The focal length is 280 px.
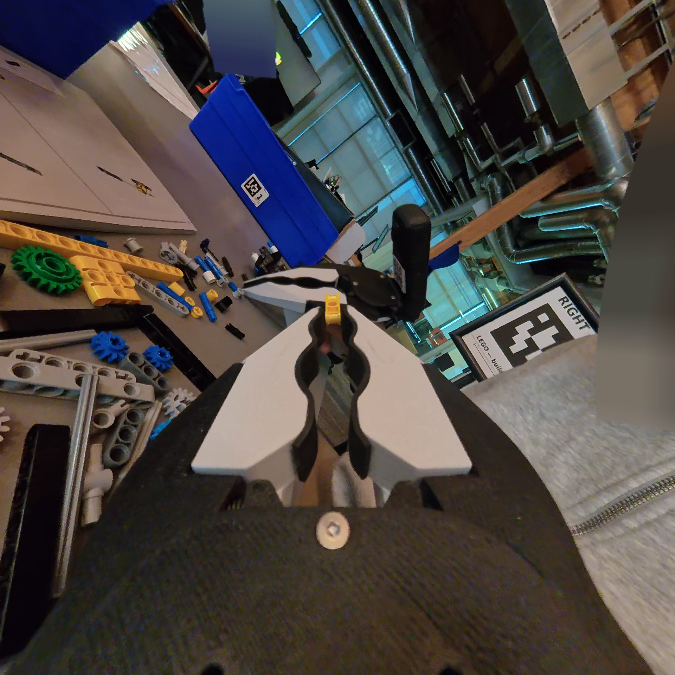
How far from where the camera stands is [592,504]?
19.4 centimetres

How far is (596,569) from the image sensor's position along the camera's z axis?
16.9 centimetres

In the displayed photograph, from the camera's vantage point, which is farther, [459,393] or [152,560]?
[459,393]

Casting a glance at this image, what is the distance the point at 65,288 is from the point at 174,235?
126 millimetres

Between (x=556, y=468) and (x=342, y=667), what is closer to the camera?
(x=342, y=667)

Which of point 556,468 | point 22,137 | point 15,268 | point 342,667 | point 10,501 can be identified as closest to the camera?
point 342,667

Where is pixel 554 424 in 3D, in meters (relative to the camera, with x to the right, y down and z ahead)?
(0.193, 0.077, 0.252)

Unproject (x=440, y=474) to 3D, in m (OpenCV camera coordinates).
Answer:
(0.023, 0.031, 0.064)

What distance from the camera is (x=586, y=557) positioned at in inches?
6.94

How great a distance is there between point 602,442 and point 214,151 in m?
0.59

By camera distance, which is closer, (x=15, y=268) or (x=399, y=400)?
(x=399, y=400)

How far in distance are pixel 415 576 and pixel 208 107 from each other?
579 millimetres

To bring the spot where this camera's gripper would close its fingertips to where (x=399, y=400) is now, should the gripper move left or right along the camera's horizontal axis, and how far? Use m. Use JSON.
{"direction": "right", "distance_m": 0.018}

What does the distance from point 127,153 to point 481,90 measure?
4823 mm

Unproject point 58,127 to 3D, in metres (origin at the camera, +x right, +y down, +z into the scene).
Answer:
(-0.171, -0.129, 0.174)

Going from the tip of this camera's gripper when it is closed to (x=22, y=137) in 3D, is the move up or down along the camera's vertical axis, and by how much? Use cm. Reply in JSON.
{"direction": "up", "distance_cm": 8.8}

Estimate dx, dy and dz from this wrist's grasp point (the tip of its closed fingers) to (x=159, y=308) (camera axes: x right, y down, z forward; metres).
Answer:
(-0.106, -0.003, 0.016)

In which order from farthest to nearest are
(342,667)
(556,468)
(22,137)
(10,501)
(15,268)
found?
(556,468), (22,137), (15,268), (10,501), (342,667)

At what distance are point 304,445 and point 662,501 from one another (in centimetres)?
24.3

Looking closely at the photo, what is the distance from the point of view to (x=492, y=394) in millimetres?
317

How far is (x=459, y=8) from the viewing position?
3.17 metres

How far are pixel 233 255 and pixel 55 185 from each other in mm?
174

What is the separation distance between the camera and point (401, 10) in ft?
11.54

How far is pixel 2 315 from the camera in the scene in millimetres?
94

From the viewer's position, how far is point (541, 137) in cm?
240.8

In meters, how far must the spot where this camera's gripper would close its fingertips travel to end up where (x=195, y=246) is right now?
0.17

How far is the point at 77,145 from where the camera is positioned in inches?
7.09
